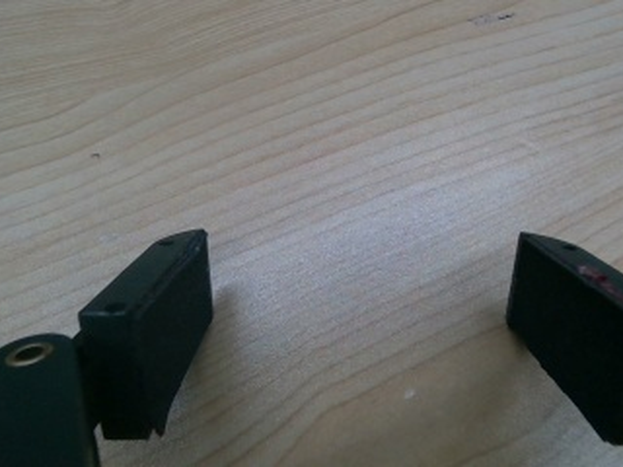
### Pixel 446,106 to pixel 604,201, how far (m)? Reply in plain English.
The Euclidean distance from pixel 446,106 to pixel 604,201 measures 0.056 meters.

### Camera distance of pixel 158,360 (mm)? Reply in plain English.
Seen from the camera, pixel 158,360 lies at a depth of 69 millimeters.

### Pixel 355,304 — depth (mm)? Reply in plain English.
The z-distance from the camera to pixel 355,304 is 110 millimeters.

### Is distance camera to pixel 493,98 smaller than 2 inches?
nope

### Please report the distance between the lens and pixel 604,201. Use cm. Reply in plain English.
The distance between the lens and pixel 604,201 is 12.3 centimeters.

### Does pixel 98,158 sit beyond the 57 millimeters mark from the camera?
yep

